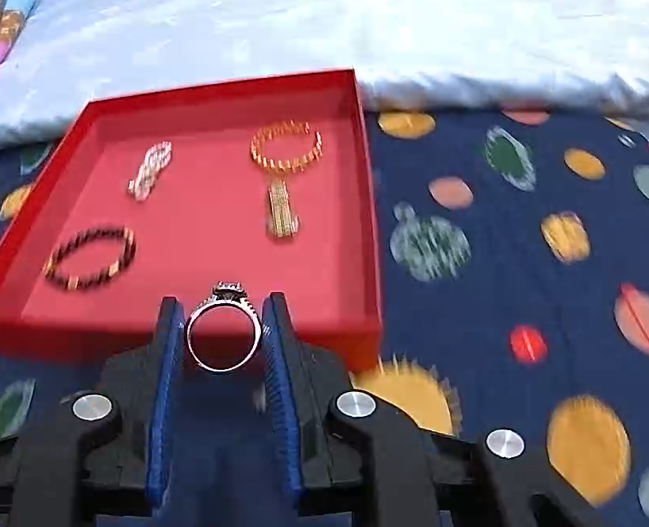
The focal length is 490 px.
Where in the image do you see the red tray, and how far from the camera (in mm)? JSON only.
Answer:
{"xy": [369, 214], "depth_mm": 276}

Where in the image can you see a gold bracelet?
(286,151)

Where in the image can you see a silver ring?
[223,334]

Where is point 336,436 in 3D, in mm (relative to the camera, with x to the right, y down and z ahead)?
(3, 30, 83)

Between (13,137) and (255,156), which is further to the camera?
(13,137)

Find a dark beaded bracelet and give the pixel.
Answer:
(92,257)

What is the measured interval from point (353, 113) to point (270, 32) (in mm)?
155

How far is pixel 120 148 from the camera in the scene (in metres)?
0.411

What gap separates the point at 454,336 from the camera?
10.56 inches

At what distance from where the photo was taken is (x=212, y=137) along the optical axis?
1.334ft

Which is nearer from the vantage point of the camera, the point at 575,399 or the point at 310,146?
the point at 575,399

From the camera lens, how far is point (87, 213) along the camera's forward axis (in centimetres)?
35.8

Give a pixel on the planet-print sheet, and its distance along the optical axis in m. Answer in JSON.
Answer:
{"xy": [577, 294], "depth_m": 0.277}

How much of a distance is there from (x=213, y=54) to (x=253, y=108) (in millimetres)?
99

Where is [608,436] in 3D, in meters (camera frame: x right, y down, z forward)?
(0.153, 0.094, 0.217)

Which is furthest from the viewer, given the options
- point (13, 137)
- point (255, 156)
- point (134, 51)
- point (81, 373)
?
point (134, 51)

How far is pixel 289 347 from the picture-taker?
105 millimetres

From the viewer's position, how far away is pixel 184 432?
9.44 inches

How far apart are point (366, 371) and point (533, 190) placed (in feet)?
0.612

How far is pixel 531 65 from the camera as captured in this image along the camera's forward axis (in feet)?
1.274

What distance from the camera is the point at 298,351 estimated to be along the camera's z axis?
104 mm
